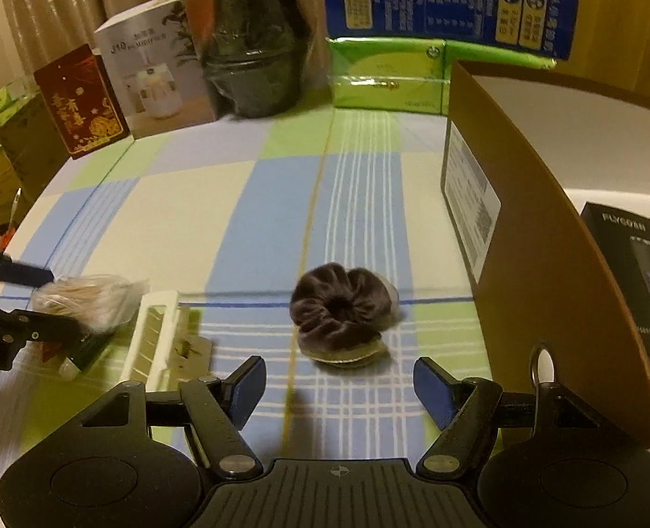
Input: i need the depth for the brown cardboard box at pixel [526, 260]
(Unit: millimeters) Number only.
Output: 133
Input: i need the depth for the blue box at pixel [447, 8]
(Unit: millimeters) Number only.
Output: 275
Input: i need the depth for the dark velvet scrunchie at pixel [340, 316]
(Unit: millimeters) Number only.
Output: 190
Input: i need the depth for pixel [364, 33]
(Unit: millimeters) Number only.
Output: 319
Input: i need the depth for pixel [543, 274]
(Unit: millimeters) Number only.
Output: 118
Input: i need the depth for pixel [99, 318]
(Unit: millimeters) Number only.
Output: 204
